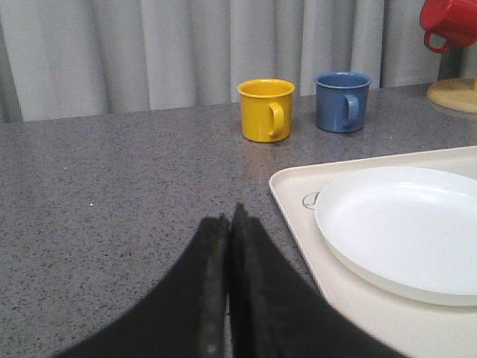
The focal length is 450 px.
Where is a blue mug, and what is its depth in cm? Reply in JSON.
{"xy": [342, 90], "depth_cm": 58.2}
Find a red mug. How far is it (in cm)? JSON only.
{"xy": [457, 15], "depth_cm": 61.6}
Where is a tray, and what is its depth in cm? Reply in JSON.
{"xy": [463, 342], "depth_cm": 29.0}
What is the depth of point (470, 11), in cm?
61.4
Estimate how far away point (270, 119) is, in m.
0.574
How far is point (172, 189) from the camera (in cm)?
48.8
